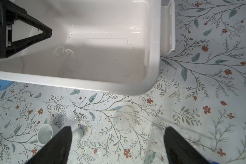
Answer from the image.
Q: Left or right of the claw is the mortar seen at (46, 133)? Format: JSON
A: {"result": "left"}
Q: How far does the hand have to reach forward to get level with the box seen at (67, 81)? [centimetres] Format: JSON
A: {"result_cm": 7.6}
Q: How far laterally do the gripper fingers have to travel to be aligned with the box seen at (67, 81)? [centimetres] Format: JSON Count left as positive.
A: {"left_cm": 7.1}
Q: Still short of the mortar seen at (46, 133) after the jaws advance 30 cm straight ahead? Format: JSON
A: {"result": false}
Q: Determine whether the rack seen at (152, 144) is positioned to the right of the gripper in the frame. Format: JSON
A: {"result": true}
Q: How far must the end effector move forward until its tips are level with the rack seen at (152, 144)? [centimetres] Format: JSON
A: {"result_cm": 9.5}
